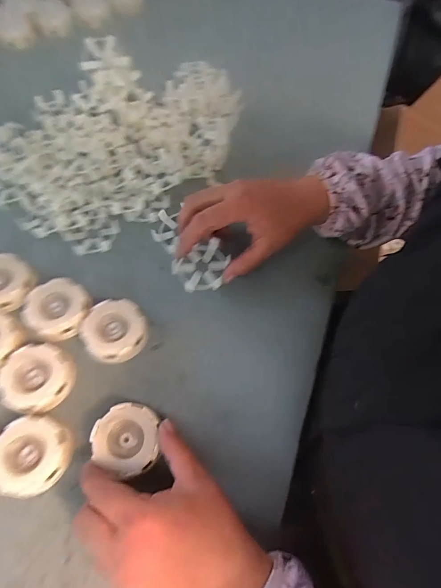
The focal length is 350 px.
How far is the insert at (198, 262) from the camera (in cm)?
38.1
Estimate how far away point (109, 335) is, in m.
0.34
